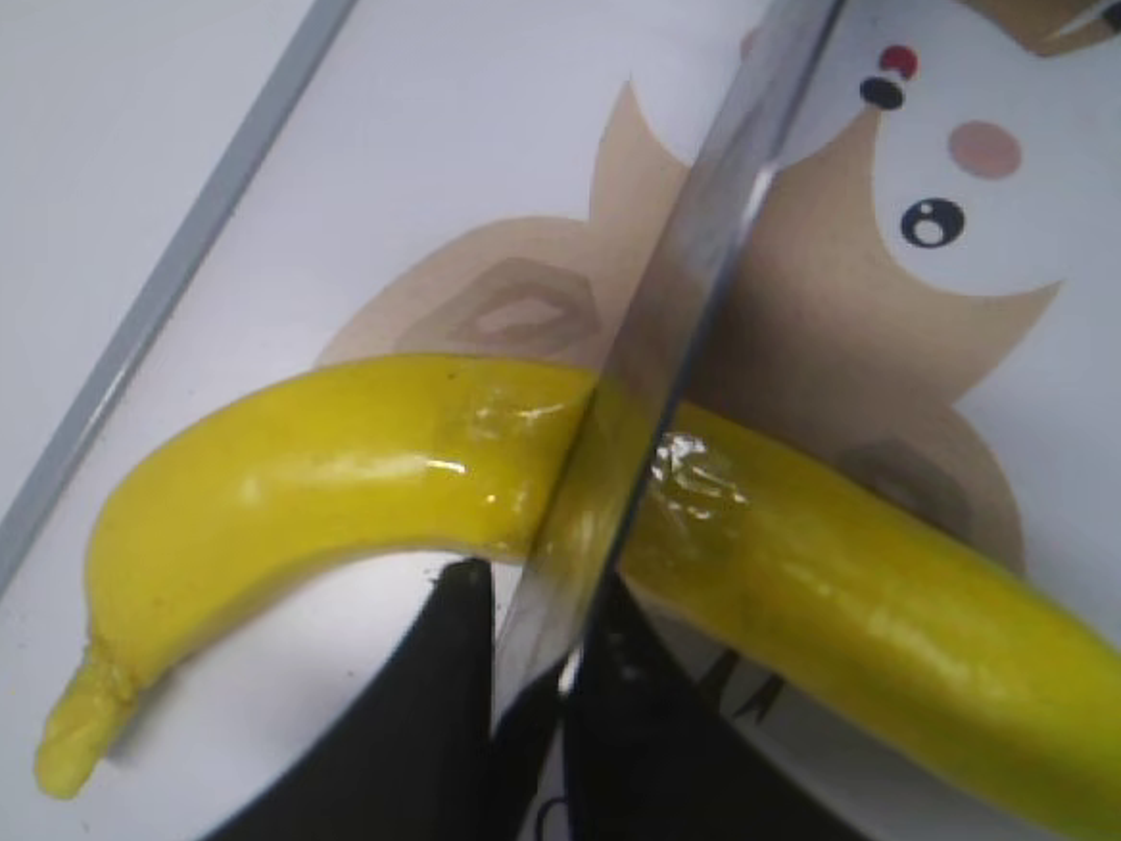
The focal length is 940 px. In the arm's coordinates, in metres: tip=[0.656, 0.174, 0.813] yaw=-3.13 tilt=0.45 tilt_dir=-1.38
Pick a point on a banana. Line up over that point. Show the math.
Banana: at (315, 477)
Spot straight below the gripper: (546, 604)
Gap right in the image ≈ -0.034 m
Gap up in the image ≈ 0.022 m
Image right, in the arm's axes = (cos(yaw), sin(yaw)) = (cos(-3.13), sin(-3.13)) = (-1.000, -0.012)
Image up, in the arm's axes = (-sin(yaw), cos(yaw)) = (0.012, -1.000)
Move = gap right · image right + gap up · image up = -0.034 · (-1.000, -0.012) + 0.022 · (0.012, -1.000) = (0.034, -0.022) m
Goal = tip + move = (0.656, 0.174) + (0.034, -0.022) = (0.690, 0.152) m
Distance to move = √(0.034² + (-0.022)²) = 0.040 m
Already lined up (within 0.02 m)? 0.040 ≥ 0.02, so no
